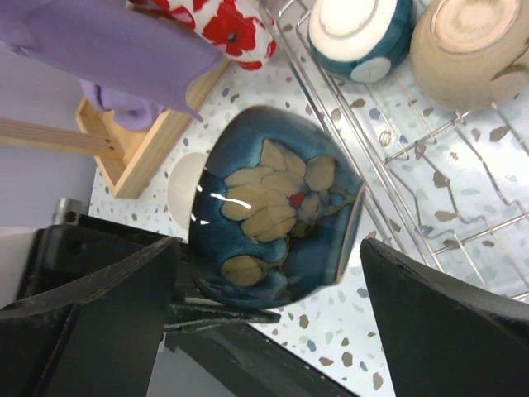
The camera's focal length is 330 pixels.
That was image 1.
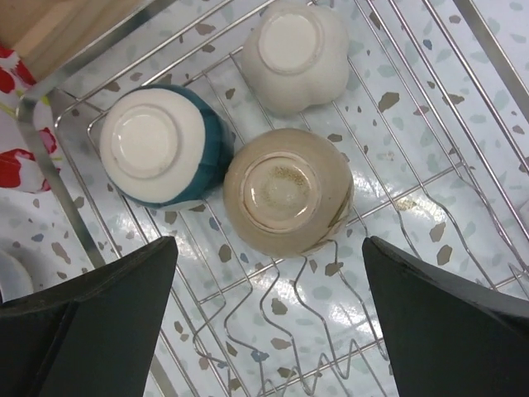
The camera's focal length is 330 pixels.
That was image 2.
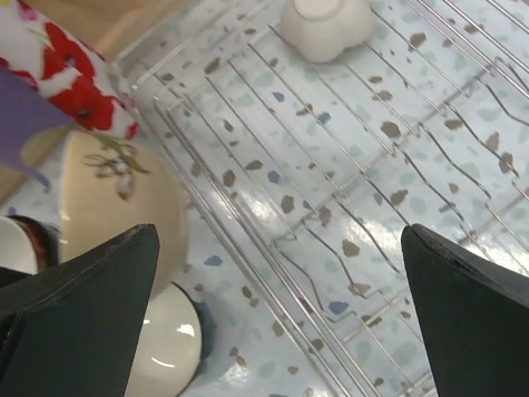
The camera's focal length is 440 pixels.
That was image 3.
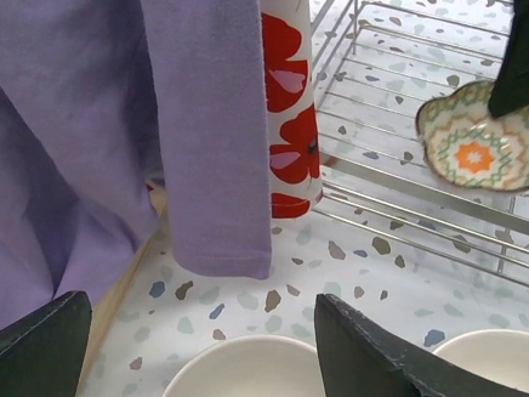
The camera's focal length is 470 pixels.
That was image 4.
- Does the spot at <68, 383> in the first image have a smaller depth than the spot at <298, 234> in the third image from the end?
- yes
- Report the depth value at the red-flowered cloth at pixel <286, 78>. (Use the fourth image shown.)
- 0.254 m
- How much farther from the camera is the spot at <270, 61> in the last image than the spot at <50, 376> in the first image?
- 0.180 m
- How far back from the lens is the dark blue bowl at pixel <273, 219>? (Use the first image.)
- 0.153 m
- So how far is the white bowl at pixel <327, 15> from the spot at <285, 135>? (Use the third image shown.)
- 0.128 m
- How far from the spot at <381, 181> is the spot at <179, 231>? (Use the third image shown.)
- 0.242 m
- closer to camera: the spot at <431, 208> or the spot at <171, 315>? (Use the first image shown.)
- the spot at <171, 315>
